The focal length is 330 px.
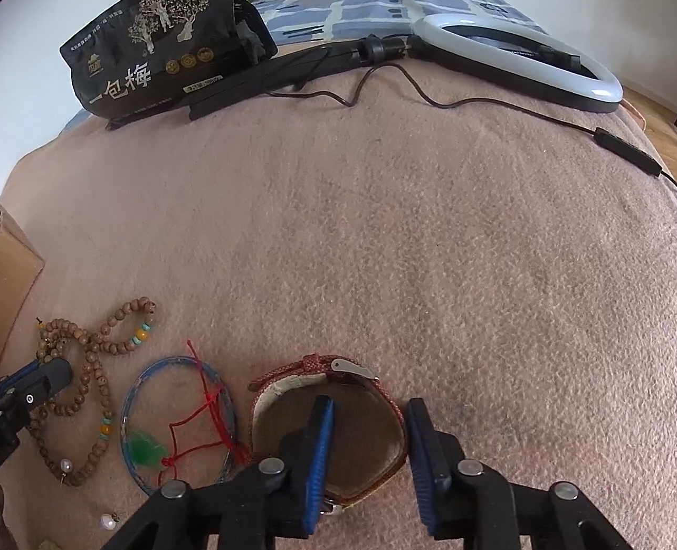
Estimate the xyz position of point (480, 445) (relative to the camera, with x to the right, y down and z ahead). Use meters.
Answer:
(0.055, 0.065, 0.103)

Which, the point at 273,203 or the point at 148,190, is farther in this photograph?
the point at 148,190

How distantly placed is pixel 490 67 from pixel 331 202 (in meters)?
0.207

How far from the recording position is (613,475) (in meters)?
0.082

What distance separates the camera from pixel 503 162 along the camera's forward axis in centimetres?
17.9

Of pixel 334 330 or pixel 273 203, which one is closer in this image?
pixel 334 330

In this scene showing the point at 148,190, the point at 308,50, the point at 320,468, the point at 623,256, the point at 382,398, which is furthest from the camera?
the point at 308,50

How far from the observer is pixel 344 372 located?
11.0 centimetres

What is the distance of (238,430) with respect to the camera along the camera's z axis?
0.120m

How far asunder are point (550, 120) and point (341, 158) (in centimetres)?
17.9

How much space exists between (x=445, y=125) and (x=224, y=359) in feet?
0.662

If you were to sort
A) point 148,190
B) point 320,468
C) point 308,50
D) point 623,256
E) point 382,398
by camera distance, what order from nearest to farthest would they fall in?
point 320,468 < point 382,398 < point 623,256 < point 148,190 < point 308,50

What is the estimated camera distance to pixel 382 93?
9.25 inches

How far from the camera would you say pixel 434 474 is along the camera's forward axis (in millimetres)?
67

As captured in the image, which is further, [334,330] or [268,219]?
[268,219]

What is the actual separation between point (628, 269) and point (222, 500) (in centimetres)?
21.5

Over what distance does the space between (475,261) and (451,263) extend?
0.012m

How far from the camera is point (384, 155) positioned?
0.191 meters

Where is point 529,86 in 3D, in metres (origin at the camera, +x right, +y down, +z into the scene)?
(0.162, -0.176, 0.217)

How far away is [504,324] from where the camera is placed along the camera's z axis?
0.418 ft

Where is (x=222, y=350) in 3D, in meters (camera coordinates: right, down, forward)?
(-0.054, 0.033, 0.139)

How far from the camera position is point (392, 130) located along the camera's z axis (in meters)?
0.205

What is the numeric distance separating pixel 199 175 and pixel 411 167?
0.473ft
